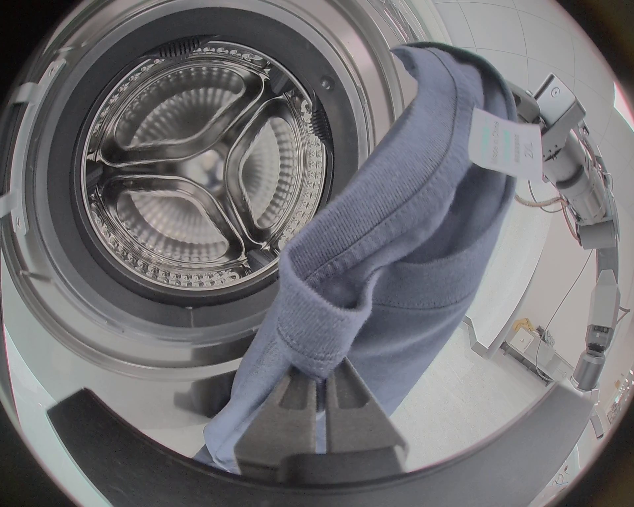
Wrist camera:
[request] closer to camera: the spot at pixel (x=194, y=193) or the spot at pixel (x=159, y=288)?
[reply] The spot at pixel (x=159, y=288).
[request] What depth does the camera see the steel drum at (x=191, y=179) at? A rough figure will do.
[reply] 0.30 m.
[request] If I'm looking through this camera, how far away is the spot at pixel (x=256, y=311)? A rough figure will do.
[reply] 0.19 m.
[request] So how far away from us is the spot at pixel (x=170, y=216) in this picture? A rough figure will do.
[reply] 0.31 m.
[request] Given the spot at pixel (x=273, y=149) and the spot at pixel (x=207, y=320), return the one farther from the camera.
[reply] The spot at pixel (x=273, y=149).
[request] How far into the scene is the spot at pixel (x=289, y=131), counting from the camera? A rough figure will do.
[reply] 0.39 m.
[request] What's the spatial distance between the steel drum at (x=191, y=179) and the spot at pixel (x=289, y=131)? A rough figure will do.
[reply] 0.27 m.
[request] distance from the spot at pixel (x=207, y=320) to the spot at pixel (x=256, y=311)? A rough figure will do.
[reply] 0.06 m.
